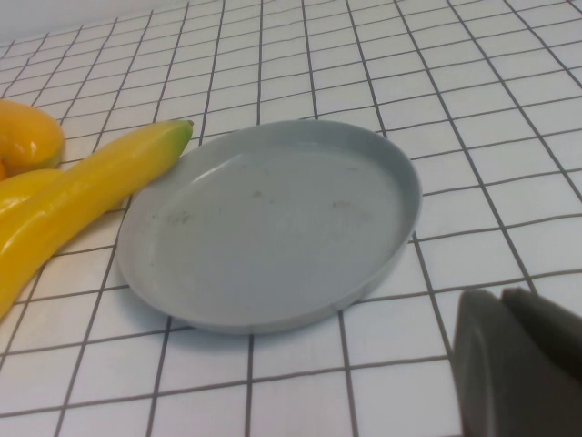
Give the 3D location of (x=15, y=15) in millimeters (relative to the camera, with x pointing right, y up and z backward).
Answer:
(-343, 268, -705)

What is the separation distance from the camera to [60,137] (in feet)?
1.463

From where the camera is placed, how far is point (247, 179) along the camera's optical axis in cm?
38.2

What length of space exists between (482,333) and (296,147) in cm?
31.1

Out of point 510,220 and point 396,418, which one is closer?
point 396,418

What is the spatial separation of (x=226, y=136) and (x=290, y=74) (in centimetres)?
13.0

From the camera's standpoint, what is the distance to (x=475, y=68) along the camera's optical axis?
0.441 meters

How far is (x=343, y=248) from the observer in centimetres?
31.1

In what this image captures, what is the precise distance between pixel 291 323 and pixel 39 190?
21.4 cm

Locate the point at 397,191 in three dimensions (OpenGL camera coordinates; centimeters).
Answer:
(7.0, 2.0, -33.4)

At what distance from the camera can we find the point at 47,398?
0.278 m

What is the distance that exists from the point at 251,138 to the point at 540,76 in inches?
8.75

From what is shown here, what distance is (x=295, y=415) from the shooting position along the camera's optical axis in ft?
0.800

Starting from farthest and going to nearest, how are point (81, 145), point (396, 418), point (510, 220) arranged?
point (81, 145)
point (510, 220)
point (396, 418)

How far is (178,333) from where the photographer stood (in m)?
0.293

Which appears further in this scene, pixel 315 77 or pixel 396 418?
pixel 315 77

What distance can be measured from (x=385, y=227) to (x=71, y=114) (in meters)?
0.345

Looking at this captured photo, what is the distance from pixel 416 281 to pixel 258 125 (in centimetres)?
20.8

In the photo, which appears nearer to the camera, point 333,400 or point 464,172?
point 333,400

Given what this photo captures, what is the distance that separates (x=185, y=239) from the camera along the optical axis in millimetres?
345

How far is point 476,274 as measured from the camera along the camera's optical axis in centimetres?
28.4

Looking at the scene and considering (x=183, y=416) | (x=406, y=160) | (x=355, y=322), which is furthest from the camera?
(x=406, y=160)

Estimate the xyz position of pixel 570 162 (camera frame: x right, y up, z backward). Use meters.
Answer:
(0.175, 0.038, -0.336)
